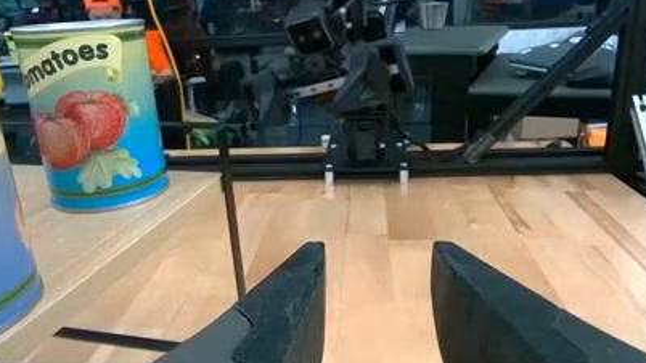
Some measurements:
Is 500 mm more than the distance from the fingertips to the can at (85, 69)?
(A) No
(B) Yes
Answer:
B
